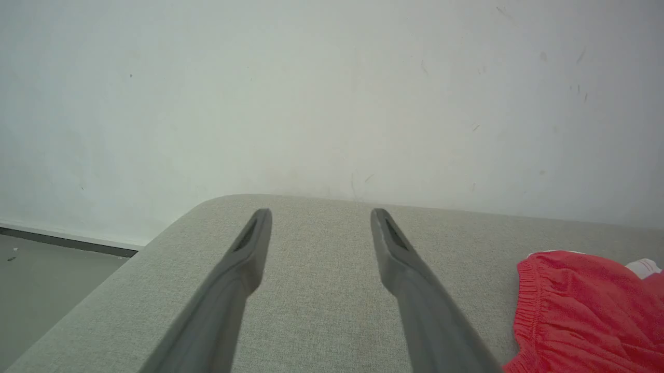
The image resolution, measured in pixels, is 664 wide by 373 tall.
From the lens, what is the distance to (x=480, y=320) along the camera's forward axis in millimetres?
223

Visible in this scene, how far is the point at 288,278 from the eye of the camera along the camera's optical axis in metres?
0.286

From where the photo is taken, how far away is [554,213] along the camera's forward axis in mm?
548

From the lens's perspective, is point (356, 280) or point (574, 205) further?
point (574, 205)

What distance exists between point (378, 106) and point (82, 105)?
678mm

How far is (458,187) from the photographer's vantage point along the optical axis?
551 millimetres

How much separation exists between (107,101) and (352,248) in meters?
0.642

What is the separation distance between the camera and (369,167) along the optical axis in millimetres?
555

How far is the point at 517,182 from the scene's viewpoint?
527 mm

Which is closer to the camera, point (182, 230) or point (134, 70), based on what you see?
point (182, 230)

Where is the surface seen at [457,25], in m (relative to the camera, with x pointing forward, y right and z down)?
(0.412, 0.209, -0.254)

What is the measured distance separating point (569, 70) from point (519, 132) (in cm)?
12.6

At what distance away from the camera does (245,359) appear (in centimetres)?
21.2

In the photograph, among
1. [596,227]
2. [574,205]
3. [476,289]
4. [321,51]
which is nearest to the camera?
[476,289]

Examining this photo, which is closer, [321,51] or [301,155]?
[321,51]

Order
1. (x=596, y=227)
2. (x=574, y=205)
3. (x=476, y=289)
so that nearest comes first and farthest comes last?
(x=476, y=289)
(x=596, y=227)
(x=574, y=205)

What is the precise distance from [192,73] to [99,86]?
240 mm

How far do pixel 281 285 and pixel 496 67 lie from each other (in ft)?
1.593

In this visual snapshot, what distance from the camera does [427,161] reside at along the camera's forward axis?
530 millimetres

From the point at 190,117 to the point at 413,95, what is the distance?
1.539 feet

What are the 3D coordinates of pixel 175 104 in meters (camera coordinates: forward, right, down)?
(0.545, -0.337, -0.161)

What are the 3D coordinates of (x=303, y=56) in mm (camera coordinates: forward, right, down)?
(465, -50, -225)

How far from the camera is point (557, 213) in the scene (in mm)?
546
